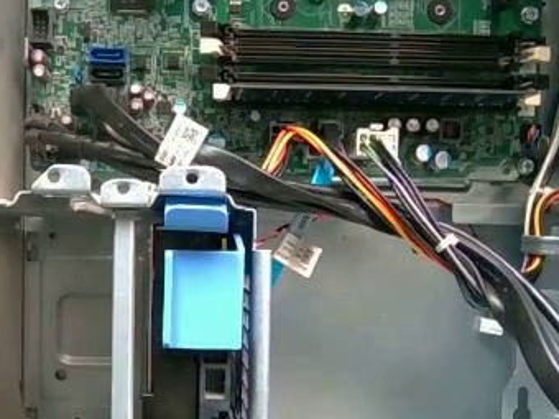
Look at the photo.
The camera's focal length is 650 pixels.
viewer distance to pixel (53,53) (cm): 30.0
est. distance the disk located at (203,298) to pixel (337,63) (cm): 17.6
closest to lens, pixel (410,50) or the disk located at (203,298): disk located at (203,298)
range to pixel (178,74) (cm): 30.9
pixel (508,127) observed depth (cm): 33.2
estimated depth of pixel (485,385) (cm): 34.6
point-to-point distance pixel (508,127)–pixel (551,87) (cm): 3.1
